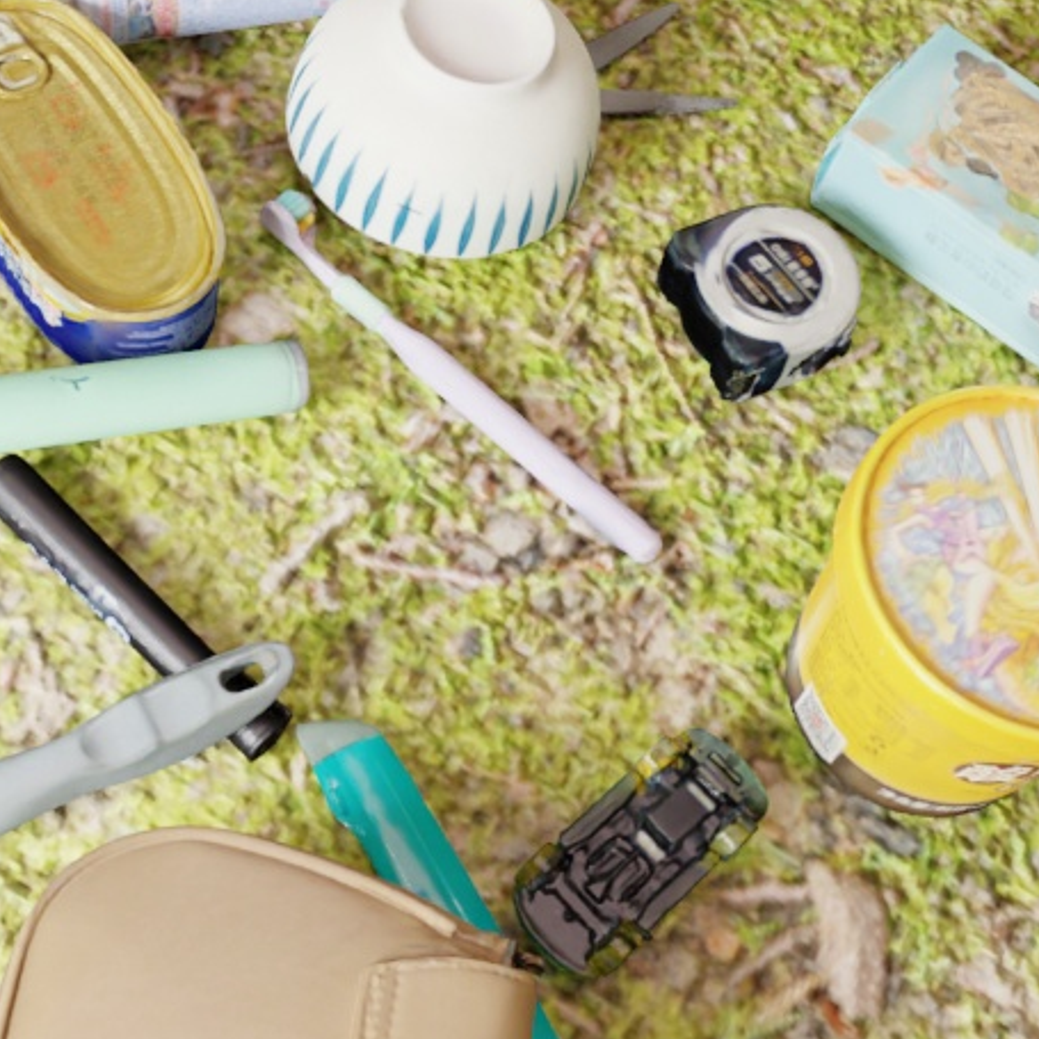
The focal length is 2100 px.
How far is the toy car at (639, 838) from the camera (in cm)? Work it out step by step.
Opposite edges: (527, 955), (744, 759)
Physical size ≈ 9.2 cm
Apparent size = √((744 - 527)² + (955 - 759)²) = 292 px
Distance = focal length · physical size / apparent size = 2100 · 9.2 / 292 = 66.2 cm
